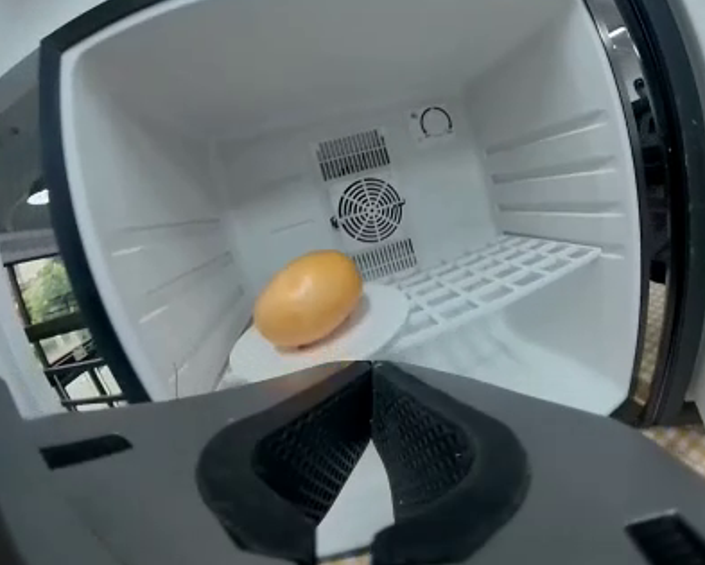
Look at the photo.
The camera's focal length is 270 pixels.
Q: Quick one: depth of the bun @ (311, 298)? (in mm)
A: About 192 millimetres.
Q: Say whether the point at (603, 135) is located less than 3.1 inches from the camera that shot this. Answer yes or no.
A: No.
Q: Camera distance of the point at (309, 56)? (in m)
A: About 0.162 metres.
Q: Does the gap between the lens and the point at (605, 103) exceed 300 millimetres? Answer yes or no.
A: No.
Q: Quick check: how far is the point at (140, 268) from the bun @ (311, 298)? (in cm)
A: About 11.2 centimetres.
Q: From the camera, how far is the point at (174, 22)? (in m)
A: About 0.093 metres.
